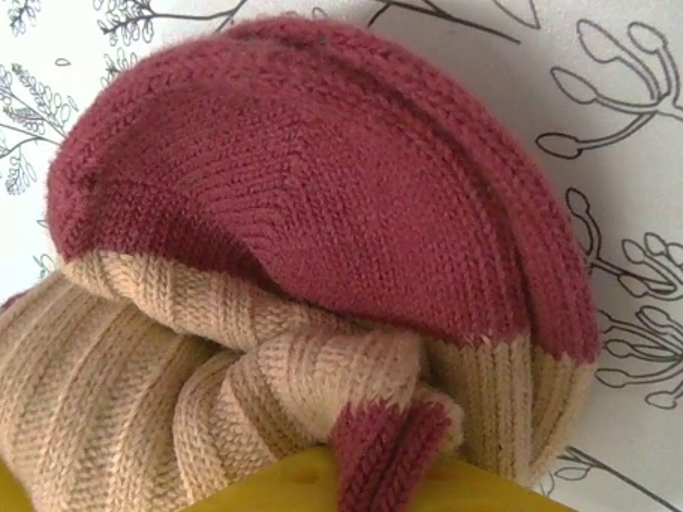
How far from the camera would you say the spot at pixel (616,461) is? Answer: Approximately 8.5 cm
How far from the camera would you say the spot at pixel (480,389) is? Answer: Approximately 7.5 cm
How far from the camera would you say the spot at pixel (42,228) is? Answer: Approximately 14.8 cm
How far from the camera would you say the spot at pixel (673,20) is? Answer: Approximately 6.0 cm
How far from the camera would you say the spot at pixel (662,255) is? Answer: Approximately 7.0 cm
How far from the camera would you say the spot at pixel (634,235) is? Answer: Approximately 7.1 cm
